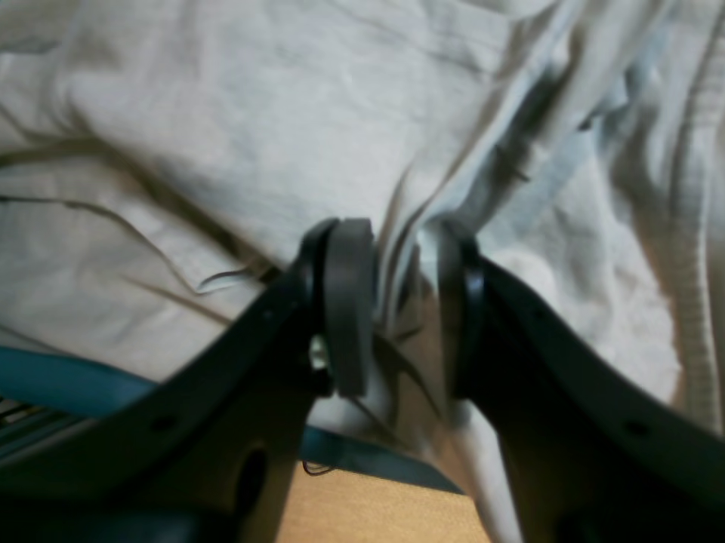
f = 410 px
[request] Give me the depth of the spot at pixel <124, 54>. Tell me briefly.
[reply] Along the camera's viewing axis, the spot at pixel <124, 54> is 137 mm out.
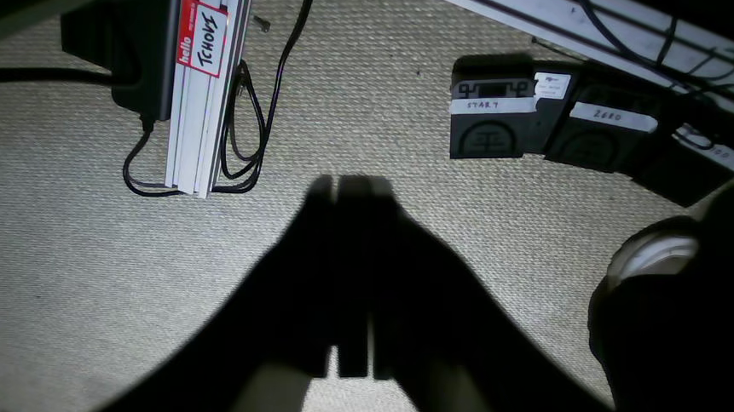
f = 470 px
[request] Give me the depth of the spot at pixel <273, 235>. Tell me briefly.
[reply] Along the camera's viewing axis, the spot at pixel <273, 235> is 760 mm out.
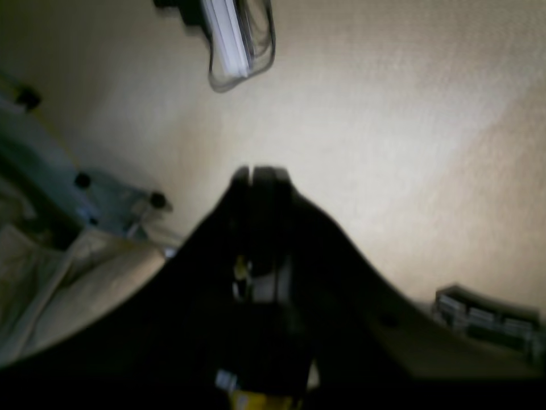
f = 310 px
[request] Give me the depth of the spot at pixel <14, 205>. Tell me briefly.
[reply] Along the camera's viewing axis, the spot at pixel <14, 205> is 1456 mm out.
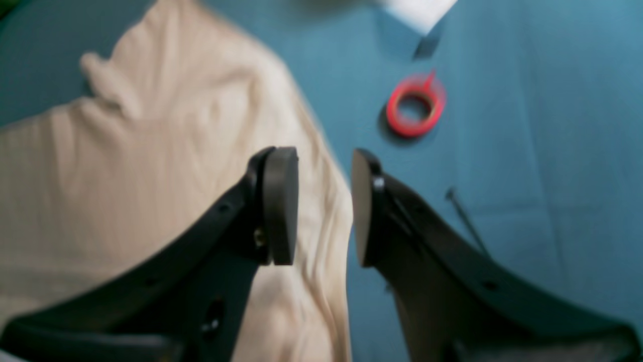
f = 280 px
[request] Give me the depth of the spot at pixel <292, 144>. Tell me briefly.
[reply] Along the camera's viewing axis, the spot at pixel <292, 144> is 270 mm out.
